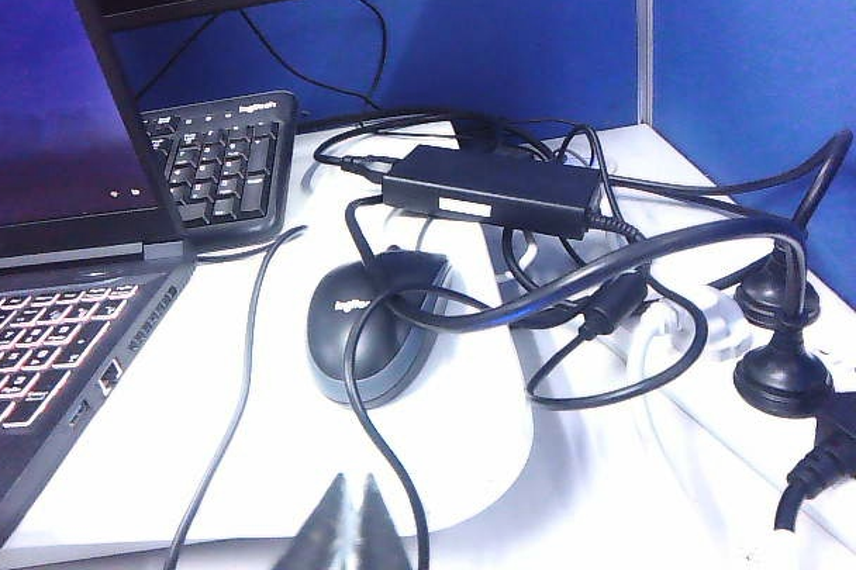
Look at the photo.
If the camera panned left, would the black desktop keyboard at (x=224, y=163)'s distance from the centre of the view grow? no
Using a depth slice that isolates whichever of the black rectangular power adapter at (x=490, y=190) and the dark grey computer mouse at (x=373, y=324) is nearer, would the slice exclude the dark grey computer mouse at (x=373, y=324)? no
